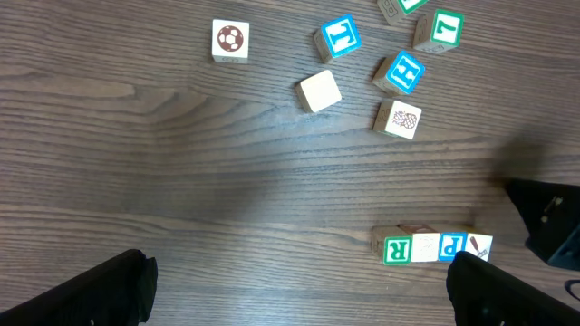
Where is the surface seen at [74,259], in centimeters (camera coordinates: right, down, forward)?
(-21.0, 9.3, 28.3)

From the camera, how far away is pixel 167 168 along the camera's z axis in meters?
0.284

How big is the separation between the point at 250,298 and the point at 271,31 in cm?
27.4

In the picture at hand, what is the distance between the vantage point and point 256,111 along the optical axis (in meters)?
0.289

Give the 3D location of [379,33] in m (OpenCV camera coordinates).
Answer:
(0.089, -0.132, 0.297)

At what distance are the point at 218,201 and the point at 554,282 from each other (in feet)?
1.399

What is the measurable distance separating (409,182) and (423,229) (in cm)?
5.2

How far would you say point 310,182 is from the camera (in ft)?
1.005

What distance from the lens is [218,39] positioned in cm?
24.7

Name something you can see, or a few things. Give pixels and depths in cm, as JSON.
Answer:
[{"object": "patterned block", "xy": [398, 118], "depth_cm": 27.9}, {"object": "plain block", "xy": [319, 91], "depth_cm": 26.4}, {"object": "soccer-ball block", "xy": [230, 41], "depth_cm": 24.8}]

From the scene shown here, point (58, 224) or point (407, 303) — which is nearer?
point (58, 224)

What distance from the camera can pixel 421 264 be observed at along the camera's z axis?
33.8 centimetres

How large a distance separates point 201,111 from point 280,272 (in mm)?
185

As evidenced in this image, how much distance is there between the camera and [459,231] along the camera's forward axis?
0.315 m

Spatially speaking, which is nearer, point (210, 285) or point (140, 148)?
point (140, 148)

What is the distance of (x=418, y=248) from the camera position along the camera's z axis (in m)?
0.300

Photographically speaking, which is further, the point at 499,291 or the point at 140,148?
the point at 140,148

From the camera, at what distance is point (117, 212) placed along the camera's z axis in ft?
0.927
